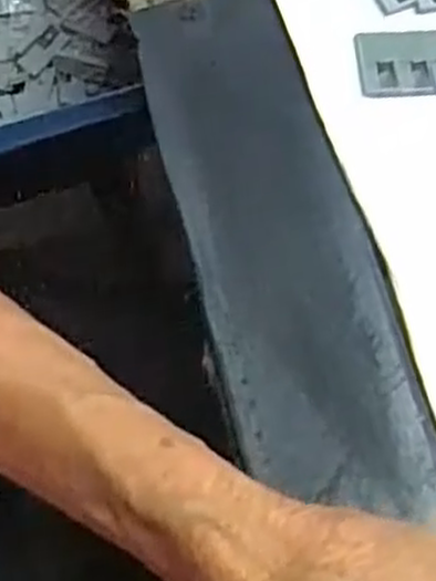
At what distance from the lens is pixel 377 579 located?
7.49 inches

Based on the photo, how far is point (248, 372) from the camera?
0.28m

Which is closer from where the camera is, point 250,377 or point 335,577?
point 335,577

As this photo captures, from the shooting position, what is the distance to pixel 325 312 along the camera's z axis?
0.28m

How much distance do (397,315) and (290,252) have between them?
4.1 centimetres

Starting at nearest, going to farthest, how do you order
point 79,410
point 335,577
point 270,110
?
point 335,577, point 79,410, point 270,110

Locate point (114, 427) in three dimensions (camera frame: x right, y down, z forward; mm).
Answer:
(-24, 32, 221)

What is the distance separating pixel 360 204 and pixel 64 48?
0.798ft

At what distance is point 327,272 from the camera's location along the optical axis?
28.5 centimetres

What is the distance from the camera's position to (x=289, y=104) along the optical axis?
0.30 meters

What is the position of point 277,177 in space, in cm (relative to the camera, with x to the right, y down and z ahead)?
(2.0, -3.8, 29.6)

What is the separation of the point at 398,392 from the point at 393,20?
0.15 m

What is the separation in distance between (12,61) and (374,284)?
0.881 ft

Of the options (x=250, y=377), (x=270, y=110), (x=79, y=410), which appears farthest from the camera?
(x=270, y=110)

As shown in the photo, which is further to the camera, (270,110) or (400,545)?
(270,110)

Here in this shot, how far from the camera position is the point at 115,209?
0.46 m

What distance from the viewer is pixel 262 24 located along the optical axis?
314mm

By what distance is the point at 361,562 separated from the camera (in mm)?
193

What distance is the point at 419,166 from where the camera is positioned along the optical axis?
1.000ft

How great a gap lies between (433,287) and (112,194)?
213mm

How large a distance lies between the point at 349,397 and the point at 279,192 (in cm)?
7.2

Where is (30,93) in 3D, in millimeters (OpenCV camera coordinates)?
(-100, -106, 474)
